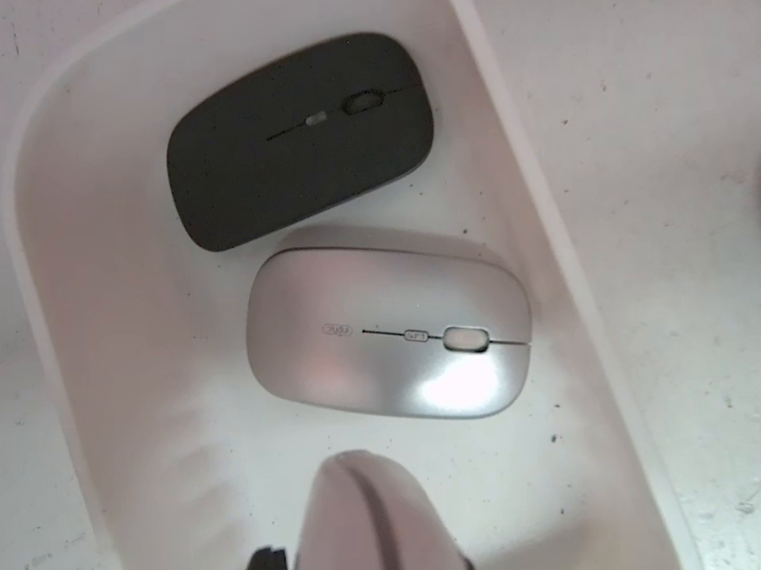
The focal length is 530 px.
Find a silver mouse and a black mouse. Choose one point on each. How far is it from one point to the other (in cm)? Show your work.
Silver mouse: at (380, 333), depth ≈ 19.4 cm
Black mouse: at (322, 125), depth ≈ 20.3 cm
Difference across the image ≈ 7.7 cm
Depth difference = 20.3 − 19.4 = 0.9 cm
Total distance = √(difference across the image² + depth difference²) = √(7.7² + 0.9²) = 7.8 cm
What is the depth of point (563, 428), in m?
0.20
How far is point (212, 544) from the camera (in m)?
0.21
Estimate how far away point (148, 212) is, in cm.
23.6
